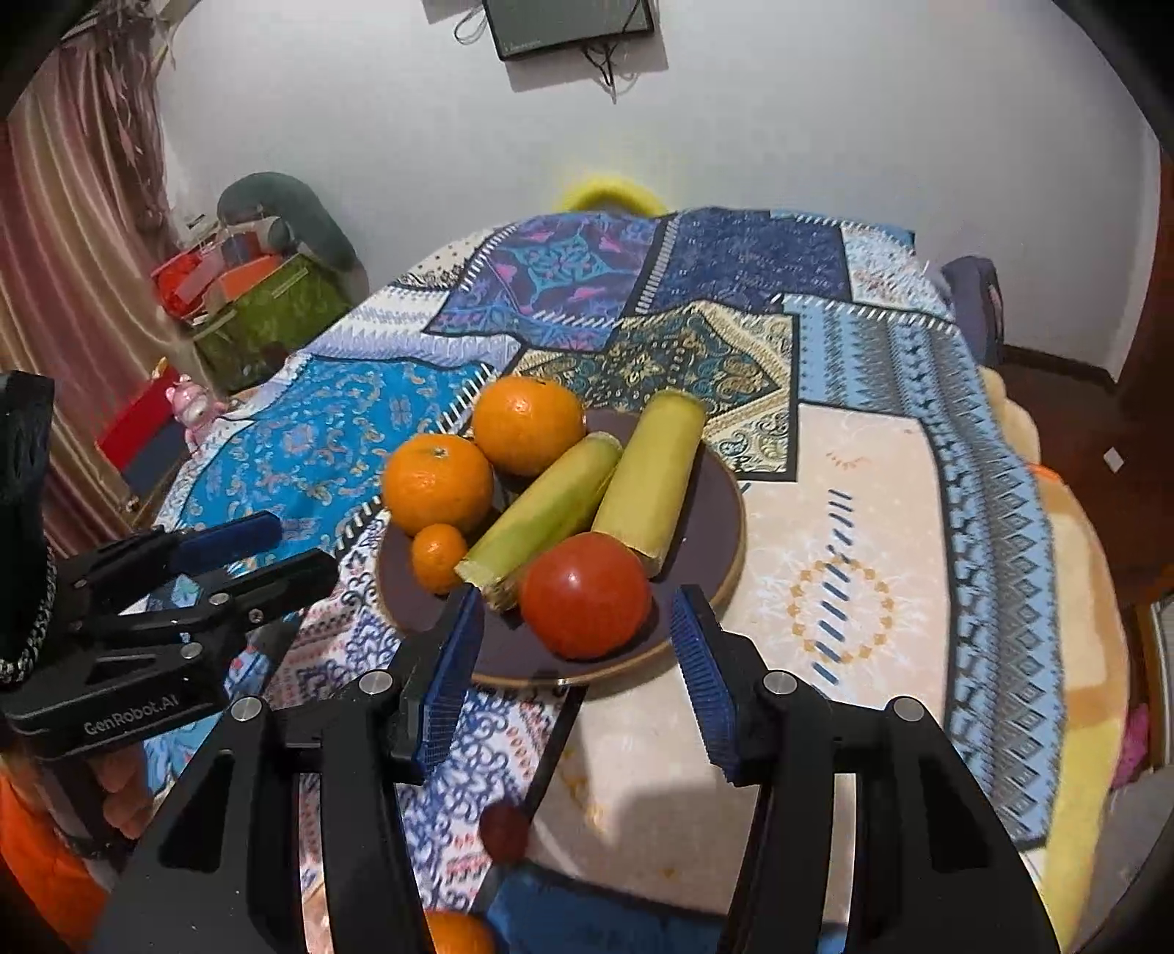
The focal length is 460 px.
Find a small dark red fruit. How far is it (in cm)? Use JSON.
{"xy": [507, 830], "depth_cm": 13.4}
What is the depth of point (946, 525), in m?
0.184
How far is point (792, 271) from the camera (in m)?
0.361
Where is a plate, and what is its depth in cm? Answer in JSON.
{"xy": [723, 507], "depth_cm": 21.7}
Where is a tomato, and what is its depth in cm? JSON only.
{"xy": [585, 595], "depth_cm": 15.9}
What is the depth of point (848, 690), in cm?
15.5
